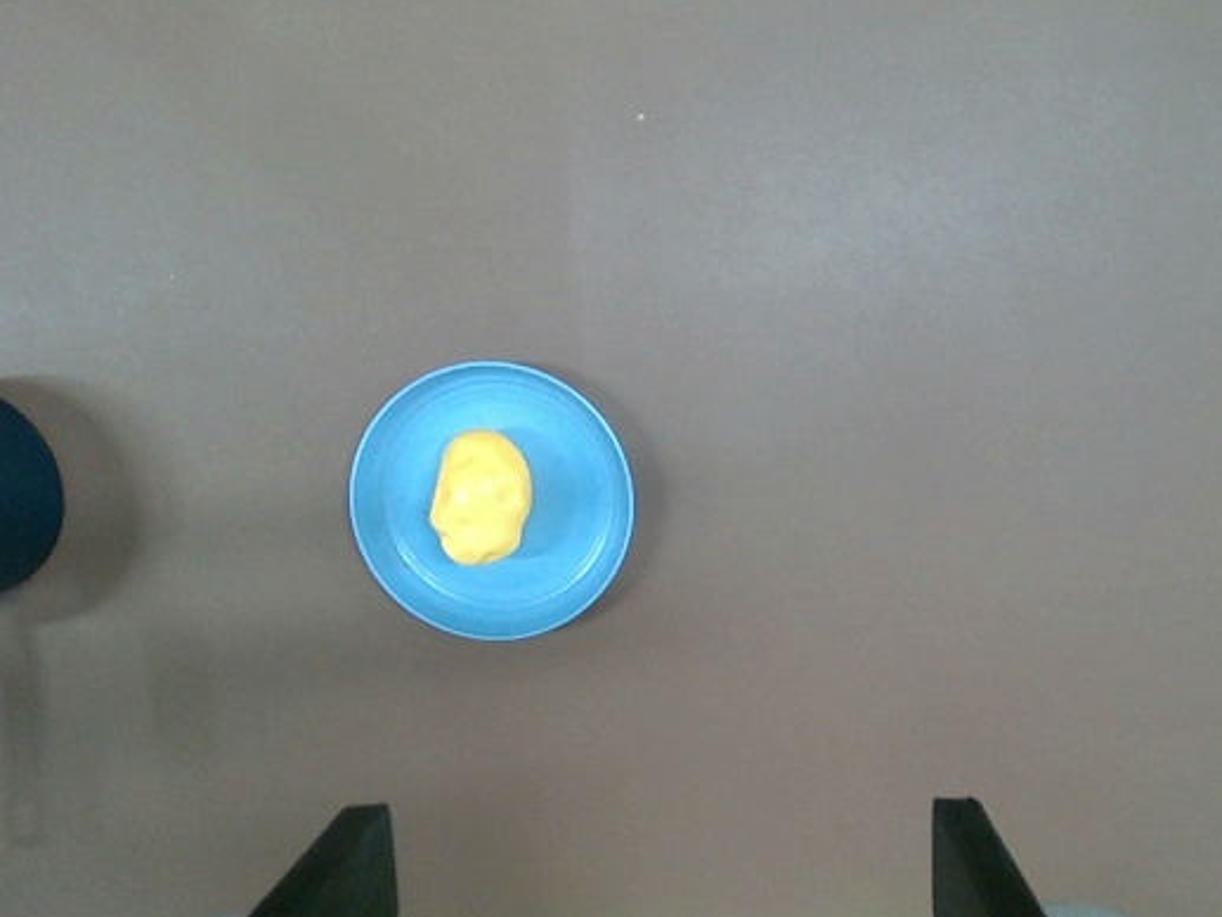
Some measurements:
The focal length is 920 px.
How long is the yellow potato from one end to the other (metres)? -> Around 0.089 meters.
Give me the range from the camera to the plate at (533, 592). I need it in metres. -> Around 0.668 meters.
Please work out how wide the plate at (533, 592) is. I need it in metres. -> Around 0.202 meters.
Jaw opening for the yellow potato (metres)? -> Around 0.062 meters.
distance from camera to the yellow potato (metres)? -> Around 0.602 meters.
